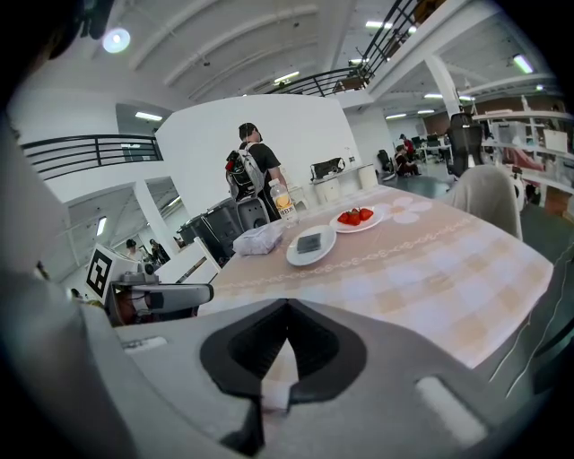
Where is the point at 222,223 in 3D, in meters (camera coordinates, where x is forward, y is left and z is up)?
(2.122, 1.089, 0.108)

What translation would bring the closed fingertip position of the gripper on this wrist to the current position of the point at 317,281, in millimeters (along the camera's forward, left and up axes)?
(117, -58, -35)

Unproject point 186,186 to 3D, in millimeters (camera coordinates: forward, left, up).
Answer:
(2584, 2334, 1010)

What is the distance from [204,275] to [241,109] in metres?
2.915

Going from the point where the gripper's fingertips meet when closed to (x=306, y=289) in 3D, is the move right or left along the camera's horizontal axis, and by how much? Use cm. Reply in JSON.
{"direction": "right", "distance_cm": 3.7}

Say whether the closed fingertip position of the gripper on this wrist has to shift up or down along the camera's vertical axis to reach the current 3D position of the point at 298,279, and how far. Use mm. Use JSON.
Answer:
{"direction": "down", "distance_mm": 40}

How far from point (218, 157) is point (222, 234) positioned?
154.6 centimetres

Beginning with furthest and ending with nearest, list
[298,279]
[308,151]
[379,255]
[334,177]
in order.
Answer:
[308,151]
[334,177]
[298,279]
[379,255]

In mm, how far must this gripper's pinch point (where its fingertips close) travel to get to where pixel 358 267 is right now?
161

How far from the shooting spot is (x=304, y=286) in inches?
8.83

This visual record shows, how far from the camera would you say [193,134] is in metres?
2.166

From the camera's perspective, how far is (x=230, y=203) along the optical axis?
2110mm

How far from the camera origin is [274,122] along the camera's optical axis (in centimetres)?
205.9

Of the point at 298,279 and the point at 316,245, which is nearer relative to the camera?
the point at 298,279

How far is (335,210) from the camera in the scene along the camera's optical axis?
501 mm

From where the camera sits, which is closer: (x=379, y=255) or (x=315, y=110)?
(x=379, y=255)

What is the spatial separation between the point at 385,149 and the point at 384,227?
5479 mm

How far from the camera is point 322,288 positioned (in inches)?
8.04

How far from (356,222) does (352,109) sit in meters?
5.360

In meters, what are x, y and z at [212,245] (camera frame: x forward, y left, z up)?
(2.308, 1.411, -0.279)

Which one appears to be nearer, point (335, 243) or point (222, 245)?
point (335, 243)

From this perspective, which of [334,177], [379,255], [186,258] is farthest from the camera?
[334,177]

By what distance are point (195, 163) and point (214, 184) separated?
69.0 cm

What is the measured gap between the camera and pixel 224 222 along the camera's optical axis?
2.108m

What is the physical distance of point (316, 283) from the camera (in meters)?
0.219

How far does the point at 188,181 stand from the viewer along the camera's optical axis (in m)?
2.541

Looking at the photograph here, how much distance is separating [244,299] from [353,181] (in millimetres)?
2426
